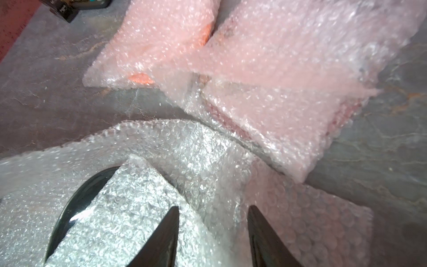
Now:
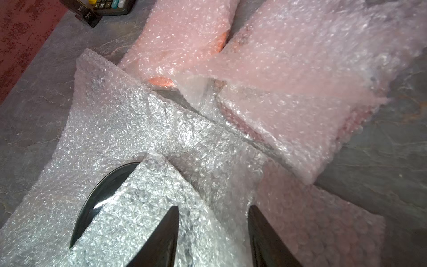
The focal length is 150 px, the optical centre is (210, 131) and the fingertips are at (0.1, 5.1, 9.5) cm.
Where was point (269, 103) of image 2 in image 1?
[256, 98]
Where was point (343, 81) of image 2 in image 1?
[331, 73]
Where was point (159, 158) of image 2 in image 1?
[140, 162]
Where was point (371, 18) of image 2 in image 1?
[358, 6]
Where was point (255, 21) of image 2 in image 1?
[240, 11]
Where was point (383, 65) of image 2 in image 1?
[372, 55]
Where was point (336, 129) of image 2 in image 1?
[326, 123]
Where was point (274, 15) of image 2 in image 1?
[259, 5]
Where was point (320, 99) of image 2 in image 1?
[308, 92]
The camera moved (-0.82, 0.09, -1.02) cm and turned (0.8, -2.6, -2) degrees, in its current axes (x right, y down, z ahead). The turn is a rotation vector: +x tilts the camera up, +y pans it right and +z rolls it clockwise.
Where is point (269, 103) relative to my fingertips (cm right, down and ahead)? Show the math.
In image 1: (256, 98)
Lens distortion: small
With the camera's turn undone = (256, 98) rotated by (-0.8, 2.6, 2) degrees = (265, 101)
Disparity in x = 265 - 269 = -4 px, too small to triangulate
Depth ~ 14.1 cm
Right of the camera ~ 5.5 cm
Down from the camera ~ -2.4 cm
Offset = (right, down, depth) - fingertips = (5.5, -2.4, 14.1) - (0.1, 5.1, 9.5) = (5.4, -7.5, 4.6) cm
Between the fingers? no
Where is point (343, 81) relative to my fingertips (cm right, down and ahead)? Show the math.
In image 1: (331, 73)
Lens distortion: small
With the camera's turn undone = (331, 73) rotated by (-0.8, 2.6, 2) degrees = (344, 78)
Disparity in y = 78 - 81 = -3 px, too small to triangulate
Depth ~ 12.9 cm
Right of the camera ~ 11.5 cm
Down from the camera ~ -3.9 cm
Offset = (right, down, depth) - fingertips = (11.5, -3.9, 12.9) - (0.1, 5.1, 9.5) = (11.4, -9.0, 3.4) cm
Between the fingers? no
